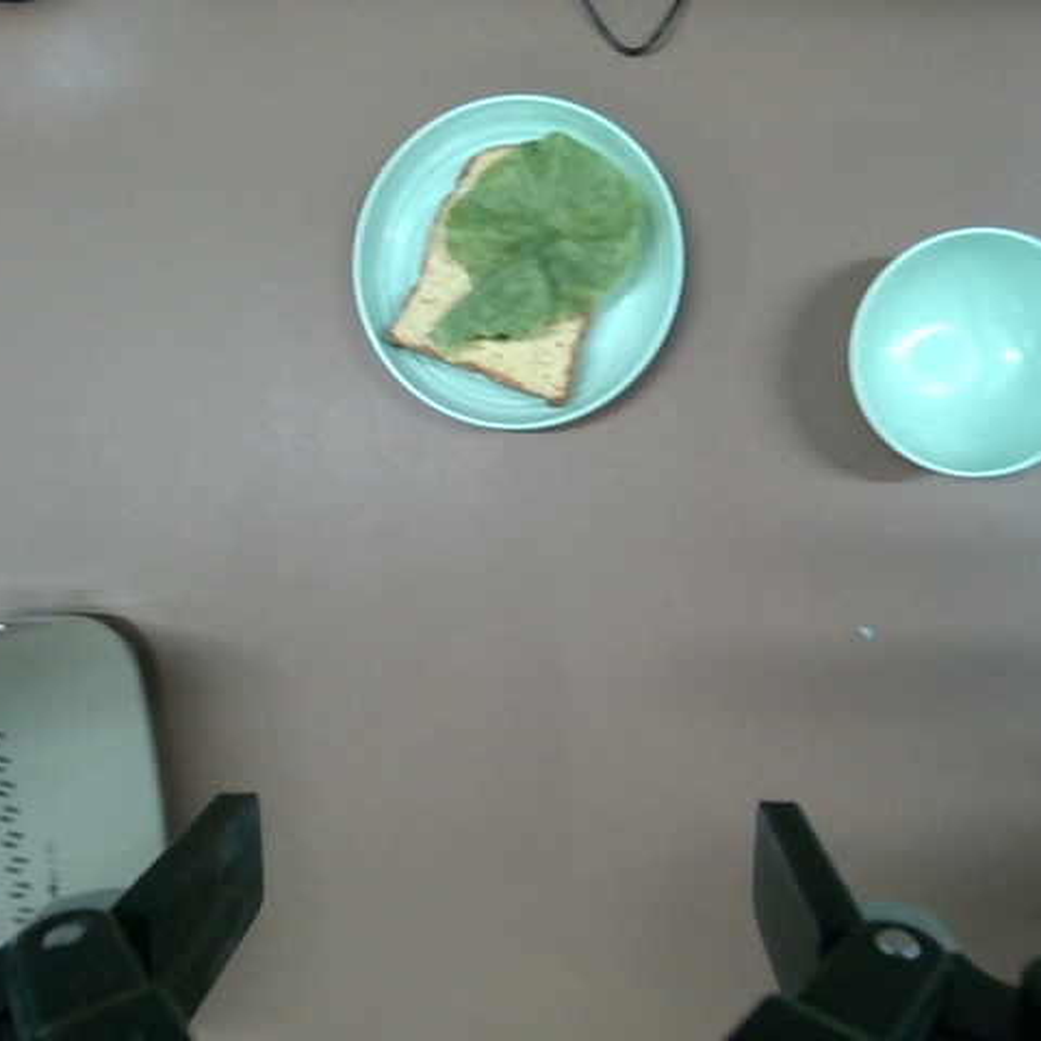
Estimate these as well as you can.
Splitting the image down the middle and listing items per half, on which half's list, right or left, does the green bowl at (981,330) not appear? Left
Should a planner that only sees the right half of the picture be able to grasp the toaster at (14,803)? No
